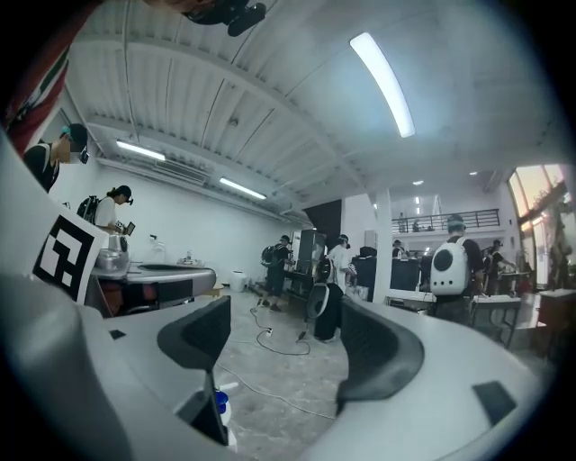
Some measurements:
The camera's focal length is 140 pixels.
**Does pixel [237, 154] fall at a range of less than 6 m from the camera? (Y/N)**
Y

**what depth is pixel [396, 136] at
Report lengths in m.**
1.328

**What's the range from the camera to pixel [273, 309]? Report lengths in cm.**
263.3

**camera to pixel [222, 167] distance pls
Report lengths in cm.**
245.8

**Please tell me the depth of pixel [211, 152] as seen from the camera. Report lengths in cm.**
222.7

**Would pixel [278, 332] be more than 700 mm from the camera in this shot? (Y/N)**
Y

